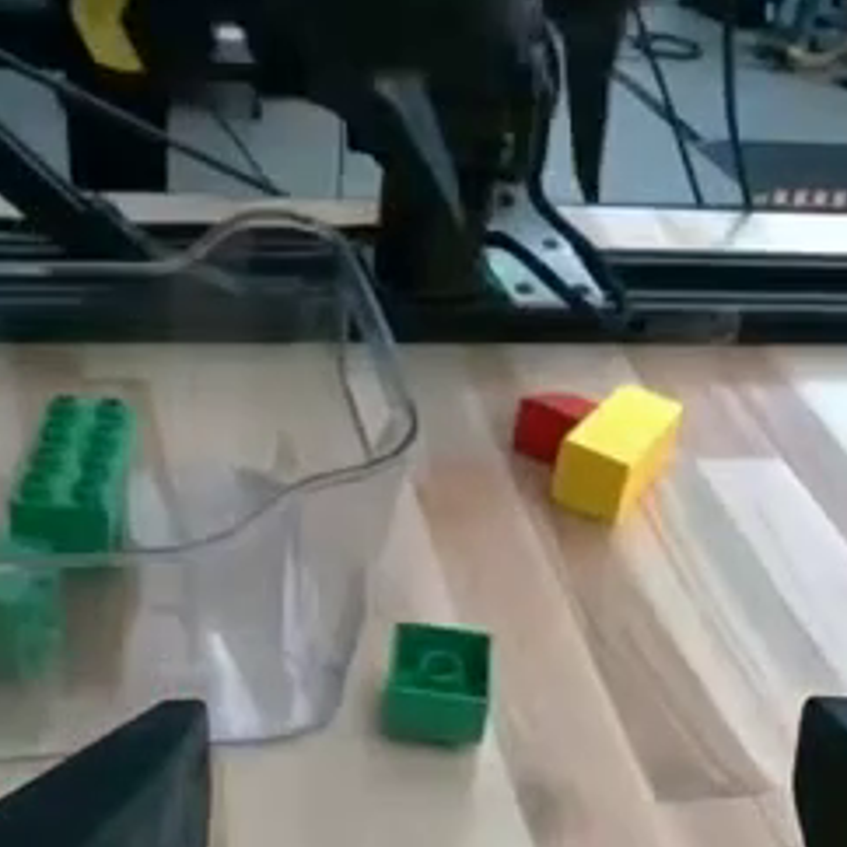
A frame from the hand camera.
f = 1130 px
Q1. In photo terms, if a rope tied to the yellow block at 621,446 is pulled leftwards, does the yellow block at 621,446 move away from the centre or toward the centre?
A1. toward the centre

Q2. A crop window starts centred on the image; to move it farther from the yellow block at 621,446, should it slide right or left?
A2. left

